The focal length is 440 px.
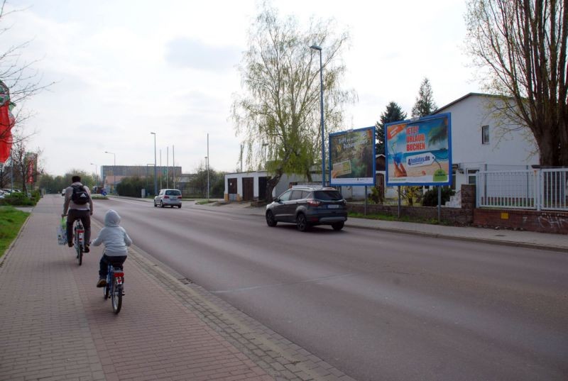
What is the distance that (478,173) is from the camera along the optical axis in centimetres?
1634

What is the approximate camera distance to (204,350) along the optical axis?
4.36 metres

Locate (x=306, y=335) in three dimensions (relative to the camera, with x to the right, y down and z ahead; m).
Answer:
(0.25, 1.65, 5.01)

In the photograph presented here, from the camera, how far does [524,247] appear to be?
11836 mm

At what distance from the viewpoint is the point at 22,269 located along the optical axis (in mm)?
8414

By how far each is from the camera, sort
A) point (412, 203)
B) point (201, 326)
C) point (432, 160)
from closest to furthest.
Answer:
1. point (201, 326)
2. point (432, 160)
3. point (412, 203)

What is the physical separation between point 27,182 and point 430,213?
42836mm

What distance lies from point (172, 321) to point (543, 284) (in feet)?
19.6

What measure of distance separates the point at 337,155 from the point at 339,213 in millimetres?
7066

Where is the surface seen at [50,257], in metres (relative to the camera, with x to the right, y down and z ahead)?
(-5.26, 1.52, 9.96)

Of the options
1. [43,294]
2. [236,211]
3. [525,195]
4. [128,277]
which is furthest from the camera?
[236,211]

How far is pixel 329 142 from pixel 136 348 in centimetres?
1995

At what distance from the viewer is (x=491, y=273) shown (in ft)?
27.2

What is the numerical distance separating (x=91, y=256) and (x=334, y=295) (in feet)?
20.7

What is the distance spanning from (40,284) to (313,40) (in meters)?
28.6

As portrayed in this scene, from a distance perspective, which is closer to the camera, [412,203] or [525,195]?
[525,195]

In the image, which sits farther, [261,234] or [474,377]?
[261,234]

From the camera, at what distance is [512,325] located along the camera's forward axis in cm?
521

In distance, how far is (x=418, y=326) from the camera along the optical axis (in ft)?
17.3

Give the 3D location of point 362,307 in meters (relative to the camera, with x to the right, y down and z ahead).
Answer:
(1.09, 1.62, 6.12)

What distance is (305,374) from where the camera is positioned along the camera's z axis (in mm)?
3912

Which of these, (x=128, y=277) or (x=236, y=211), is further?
(x=236, y=211)

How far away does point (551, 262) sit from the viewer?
31.0 feet
